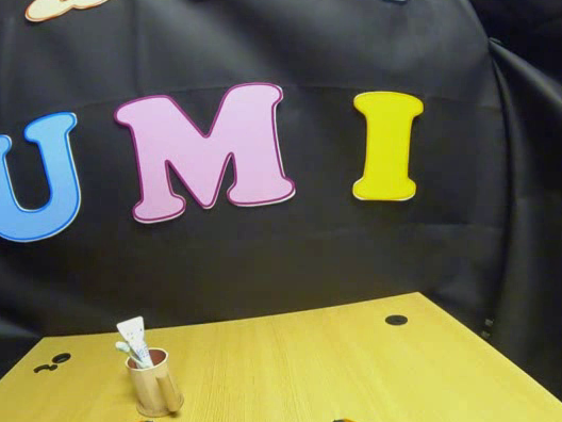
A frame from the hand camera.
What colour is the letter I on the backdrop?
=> Yellow
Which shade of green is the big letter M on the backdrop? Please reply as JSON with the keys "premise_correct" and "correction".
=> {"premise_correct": false, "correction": "The letter M is pink, not green."}
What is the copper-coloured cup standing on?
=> The wooden table
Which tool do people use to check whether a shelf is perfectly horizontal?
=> A spirit level
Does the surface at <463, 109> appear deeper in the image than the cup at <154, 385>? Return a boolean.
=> true
